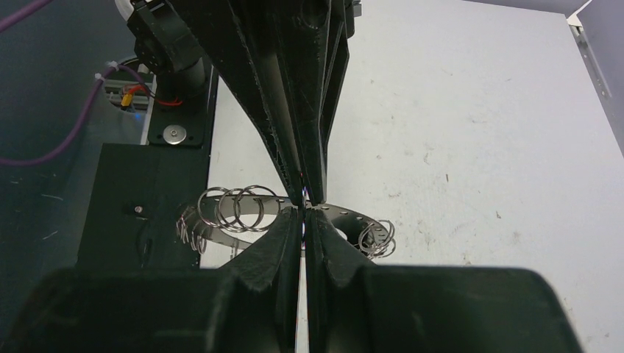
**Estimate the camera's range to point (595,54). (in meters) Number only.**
0.665

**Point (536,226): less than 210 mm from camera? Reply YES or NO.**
NO

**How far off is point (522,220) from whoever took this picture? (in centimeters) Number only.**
47.7

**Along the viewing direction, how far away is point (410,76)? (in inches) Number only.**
21.4

